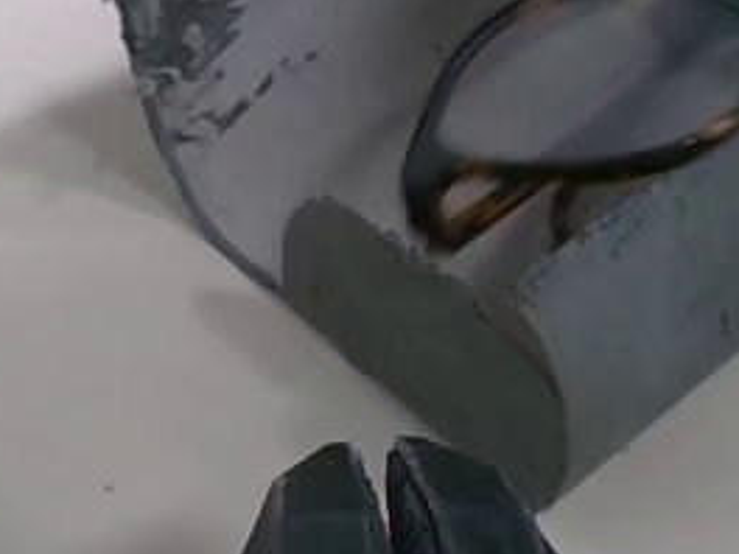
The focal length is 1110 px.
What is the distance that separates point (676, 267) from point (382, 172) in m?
0.06

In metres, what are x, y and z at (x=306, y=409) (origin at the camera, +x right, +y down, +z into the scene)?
(-0.010, 0.020, 0.168)

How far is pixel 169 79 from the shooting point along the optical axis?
169 mm

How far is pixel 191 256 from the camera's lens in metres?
0.19

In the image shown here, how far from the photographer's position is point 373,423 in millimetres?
165

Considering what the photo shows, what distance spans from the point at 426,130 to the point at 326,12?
0.03 metres

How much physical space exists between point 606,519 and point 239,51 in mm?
91

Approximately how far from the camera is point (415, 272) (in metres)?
0.14

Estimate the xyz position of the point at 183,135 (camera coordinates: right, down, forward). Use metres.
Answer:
(-0.030, -0.022, 0.175)

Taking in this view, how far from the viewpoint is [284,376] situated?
0.17 metres

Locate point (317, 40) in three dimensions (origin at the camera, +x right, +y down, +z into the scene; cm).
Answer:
(-0.9, -3.9, 18.6)

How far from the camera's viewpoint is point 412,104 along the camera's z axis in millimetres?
204

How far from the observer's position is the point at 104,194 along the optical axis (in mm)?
198

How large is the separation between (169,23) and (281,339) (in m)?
0.05

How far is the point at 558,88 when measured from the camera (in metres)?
0.19

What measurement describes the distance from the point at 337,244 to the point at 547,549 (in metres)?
0.08

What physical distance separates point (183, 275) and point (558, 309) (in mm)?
77

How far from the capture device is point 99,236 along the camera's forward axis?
19.1 centimetres
